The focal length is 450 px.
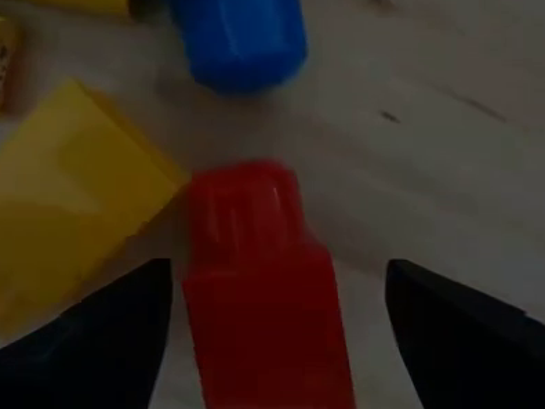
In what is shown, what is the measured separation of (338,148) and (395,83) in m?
0.023

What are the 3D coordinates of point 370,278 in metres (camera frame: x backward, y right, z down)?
(-0.129, 0.027, 0.021)

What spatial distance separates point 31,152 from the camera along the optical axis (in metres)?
0.086

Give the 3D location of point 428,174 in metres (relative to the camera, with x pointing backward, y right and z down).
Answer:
(-0.127, 0.043, -0.008)

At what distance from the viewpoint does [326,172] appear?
0.124m

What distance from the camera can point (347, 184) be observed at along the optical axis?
125 millimetres

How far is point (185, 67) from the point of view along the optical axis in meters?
0.116

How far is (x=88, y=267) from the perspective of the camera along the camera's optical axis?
9.0cm

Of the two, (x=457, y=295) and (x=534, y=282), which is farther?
(x=534, y=282)

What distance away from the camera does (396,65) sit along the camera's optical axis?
123mm

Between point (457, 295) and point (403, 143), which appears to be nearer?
point (457, 295)

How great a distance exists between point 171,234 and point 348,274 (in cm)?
5.0

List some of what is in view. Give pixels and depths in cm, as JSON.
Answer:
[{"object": "blue block", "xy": [236, 11], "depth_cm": 8.9}, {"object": "red short block", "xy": [264, 300], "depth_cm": 8.8}, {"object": "yellow block", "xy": [43, 231], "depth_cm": 8.8}]

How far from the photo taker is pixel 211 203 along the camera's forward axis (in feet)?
0.310

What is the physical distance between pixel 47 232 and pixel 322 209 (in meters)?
0.070

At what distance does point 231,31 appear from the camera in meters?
0.090

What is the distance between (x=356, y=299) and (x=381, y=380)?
2.6 cm

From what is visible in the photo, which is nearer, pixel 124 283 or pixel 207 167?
pixel 124 283
